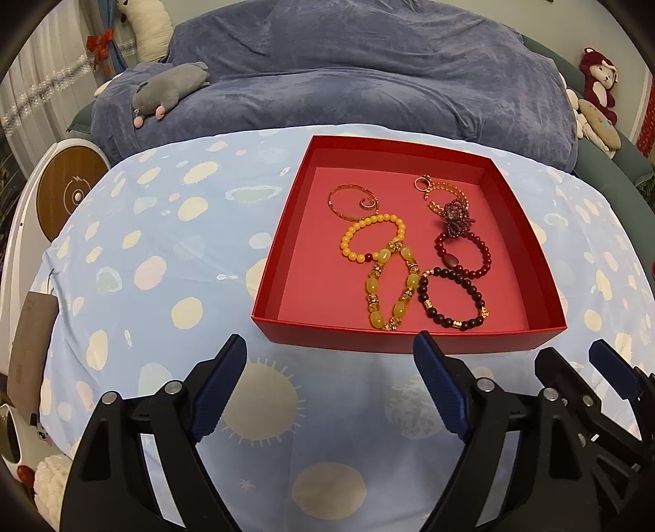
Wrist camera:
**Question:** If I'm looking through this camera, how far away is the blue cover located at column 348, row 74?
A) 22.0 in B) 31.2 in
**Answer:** B

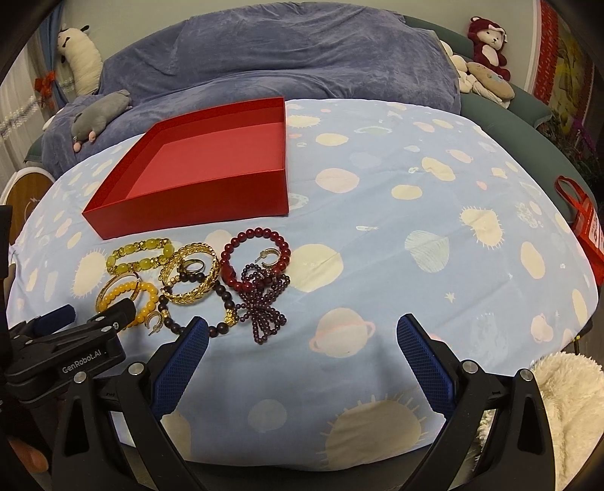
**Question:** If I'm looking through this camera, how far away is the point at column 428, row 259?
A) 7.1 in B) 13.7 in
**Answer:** A

